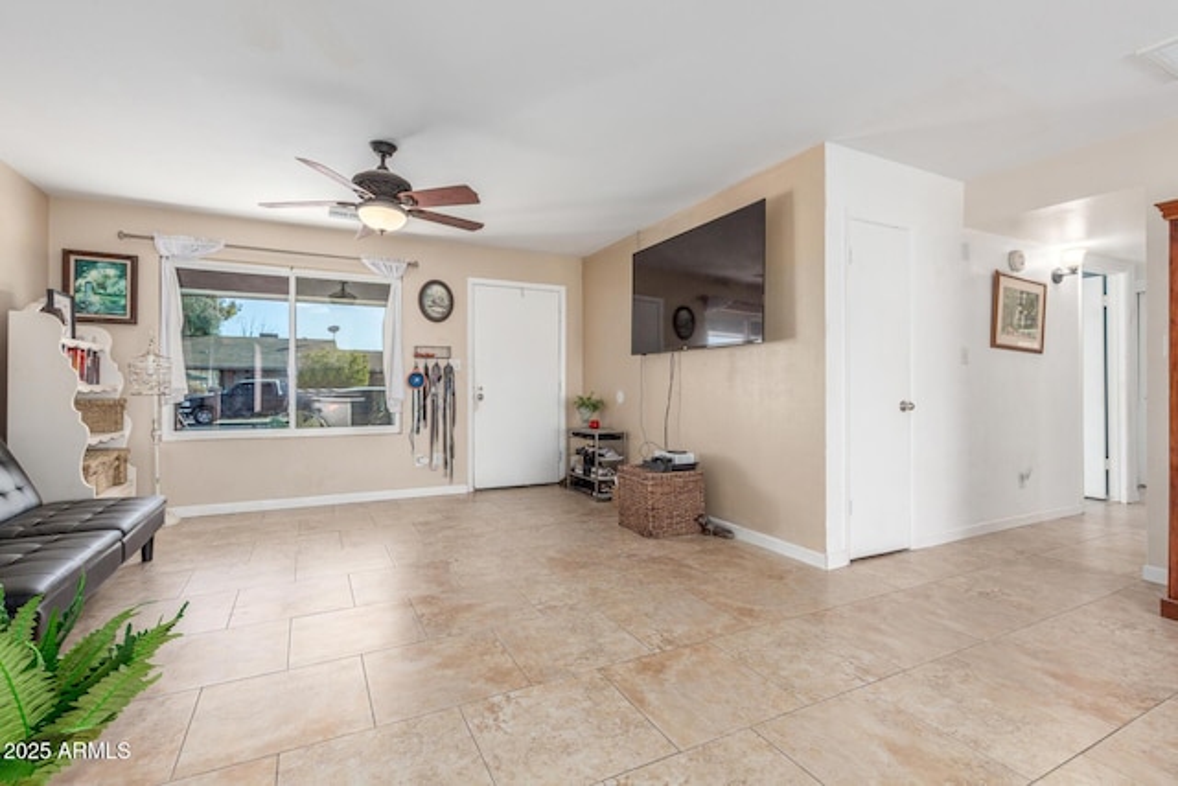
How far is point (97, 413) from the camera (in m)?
3.96
